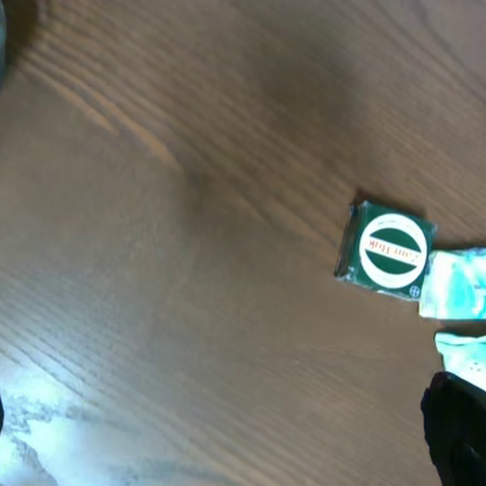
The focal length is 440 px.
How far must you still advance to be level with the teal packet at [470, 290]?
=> Approx. 8.4 inches.
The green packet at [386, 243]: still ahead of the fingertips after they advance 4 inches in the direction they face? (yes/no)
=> Yes.
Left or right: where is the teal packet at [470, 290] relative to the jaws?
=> Right.
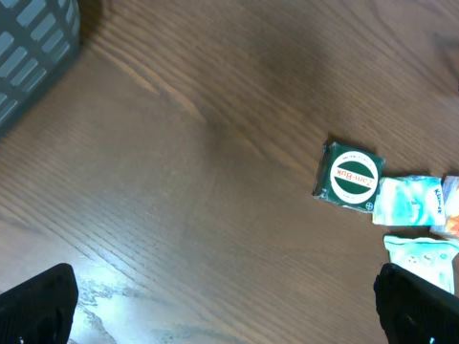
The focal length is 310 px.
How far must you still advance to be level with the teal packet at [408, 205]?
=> Approx. 8.4 inches.
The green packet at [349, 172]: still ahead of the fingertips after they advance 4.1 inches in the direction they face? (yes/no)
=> Yes.
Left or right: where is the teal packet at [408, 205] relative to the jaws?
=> Right.
